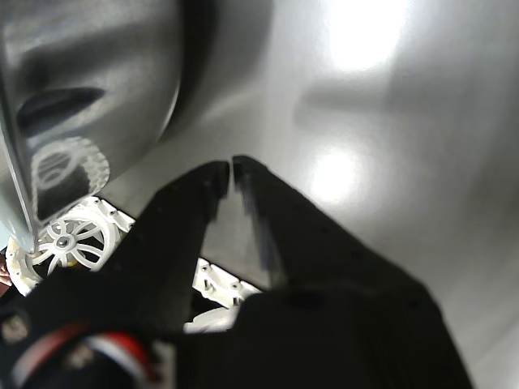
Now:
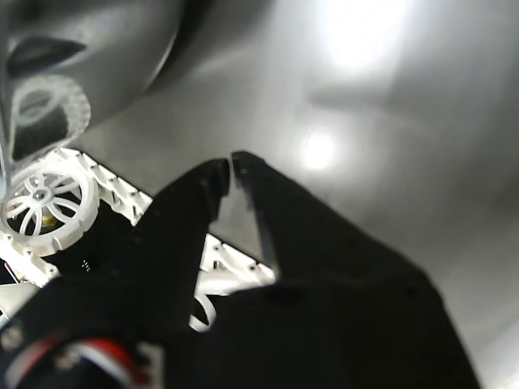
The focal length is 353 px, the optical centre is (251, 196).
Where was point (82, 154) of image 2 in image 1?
[101, 200]
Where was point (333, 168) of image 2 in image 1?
[341, 198]
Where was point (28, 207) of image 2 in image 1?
[53, 254]
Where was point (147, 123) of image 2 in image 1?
[162, 168]
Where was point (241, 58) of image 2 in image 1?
[244, 102]
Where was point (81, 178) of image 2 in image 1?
[102, 224]
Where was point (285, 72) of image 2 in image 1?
[286, 112]
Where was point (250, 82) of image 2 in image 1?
[256, 123]
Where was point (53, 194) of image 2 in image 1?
[76, 241]
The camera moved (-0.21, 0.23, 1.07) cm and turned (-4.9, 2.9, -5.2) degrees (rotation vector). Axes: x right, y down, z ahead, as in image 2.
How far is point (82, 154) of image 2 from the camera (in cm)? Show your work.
Match in image 1: (101, 200)
Lens distortion: too large to triangulate
Depth by eye ≈ 27.0 cm
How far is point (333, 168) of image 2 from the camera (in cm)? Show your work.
Match in image 1: (341, 198)
Lens distortion: small
Without the rotation = (341, 198) rotated by (4.9, -2.9, 5.2) degrees = (323, 175)
Parallax in x = 323 - 333 = -10 px
Pixels from centre = 323 - 251 = 72 px
Depth = (focal length · move right - pixels from centre · move ahead) / parallax = (353 · (-0.21) - 72 · 1.07) / (-10) = (-74.13 - 77.04) / (-10) = -151.17 / (-10) = 15.1 cm
